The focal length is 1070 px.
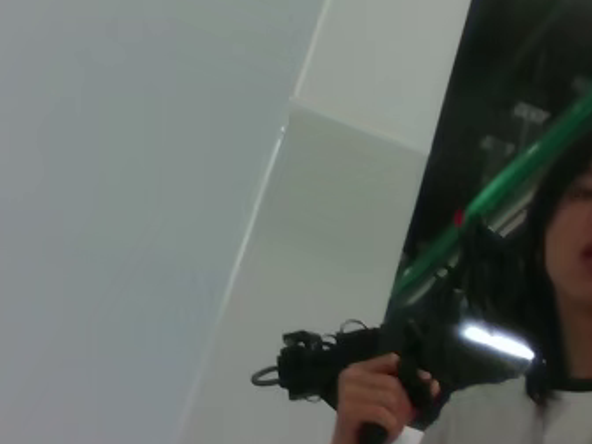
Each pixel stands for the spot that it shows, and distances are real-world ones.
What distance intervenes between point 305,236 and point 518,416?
80.9cm

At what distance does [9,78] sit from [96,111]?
7.2 centimetres

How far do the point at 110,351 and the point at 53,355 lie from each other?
1.61 inches

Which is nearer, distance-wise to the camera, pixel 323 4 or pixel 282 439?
pixel 323 4

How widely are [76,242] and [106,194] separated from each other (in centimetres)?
4.6

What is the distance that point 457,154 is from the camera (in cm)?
424.9

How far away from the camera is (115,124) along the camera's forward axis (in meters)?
0.861

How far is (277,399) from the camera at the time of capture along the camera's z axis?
172.4 cm

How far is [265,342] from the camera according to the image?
1.756 m

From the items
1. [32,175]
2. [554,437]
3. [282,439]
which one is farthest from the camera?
[282,439]

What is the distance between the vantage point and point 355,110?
1.917 m

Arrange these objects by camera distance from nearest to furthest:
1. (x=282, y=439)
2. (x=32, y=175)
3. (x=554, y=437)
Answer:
(x=32, y=175) → (x=554, y=437) → (x=282, y=439)

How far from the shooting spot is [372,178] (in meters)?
1.896

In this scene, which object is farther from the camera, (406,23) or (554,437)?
(406,23)

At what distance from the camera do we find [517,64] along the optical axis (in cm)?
416.8

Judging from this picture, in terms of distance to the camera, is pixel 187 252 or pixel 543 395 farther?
pixel 543 395

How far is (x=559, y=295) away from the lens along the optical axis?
3.632 ft

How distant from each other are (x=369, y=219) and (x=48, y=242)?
3.624 ft

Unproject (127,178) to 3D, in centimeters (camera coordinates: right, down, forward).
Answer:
(-13.4, -3.4, 84.8)

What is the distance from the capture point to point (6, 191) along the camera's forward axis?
81.8cm

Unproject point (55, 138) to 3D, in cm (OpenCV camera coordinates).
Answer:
(-19.0, -6.6, 84.4)

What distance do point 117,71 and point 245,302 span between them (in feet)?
3.062

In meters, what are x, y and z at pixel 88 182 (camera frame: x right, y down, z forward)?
(-0.162, -0.031, 0.839)
